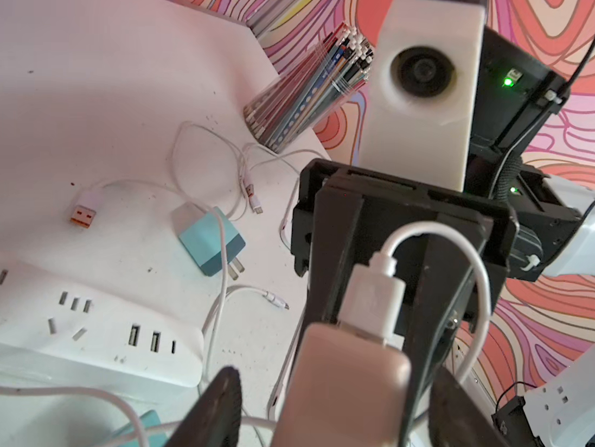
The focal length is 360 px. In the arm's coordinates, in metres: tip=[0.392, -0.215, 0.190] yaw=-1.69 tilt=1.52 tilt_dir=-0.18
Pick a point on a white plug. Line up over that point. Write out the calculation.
White plug: pixel (371, 300)
Where the gripper would land: (331, 386)
Offset right in the picture ≈ -0.006 m, ignoring height (the point only appears right of the landing spot because of the viewpoint)
Offset up in the picture ≈ 0.011 m
Picture right, in the arm's axes = (cos(yaw), sin(yaw)) = (cos(-1.69), sin(-1.69)) = (-0.119, -0.993)
Picture up, in the arm's axes = (-sin(yaw), cos(yaw)) = (0.993, -0.119)
Move = offset right × picture right + offset up × picture up = -0.006 × (-0.119, -0.993) + 0.011 × (0.993, -0.119) = (0.012, 0.005) m
New position = tip + move = (0.392, -0.215) + (0.012, 0.005) = (0.404, -0.210) m
Length of the move = √(0.012² + 0.005²) = 0.013 m
Lined up before moving (within 0.02 m)? 0.013 < 0.02, so yes
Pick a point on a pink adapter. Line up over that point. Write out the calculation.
Pink adapter: pixel (337, 419)
Where the gripper would land: (331, 386)
Offset right in the picture ≈ -0.004 m
Offset up in the picture ≈ -0.012 m
Picture right, in the arm's axes = (cos(yaw), sin(yaw)) = (cos(-1.69), sin(-1.69)) = (-0.119, -0.993)
Picture up, in the arm's axes = (-sin(yaw), cos(yaw)) = (0.993, -0.119)
Move = offset right × picture right + offset up × picture up = -0.004 × (-0.119, -0.993) + (-0.012) × (0.993, -0.119) = (-0.011, 0.005) m
New position = tip + move = (0.392, -0.215) + (-0.011, 0.005) = (0.381, -0.210) m
Length of the move = √((-0.011)² + 0.005²) = 0.012 m
Lined up before moving (within 0.02 m)? 0.012 < 0.02, so yes
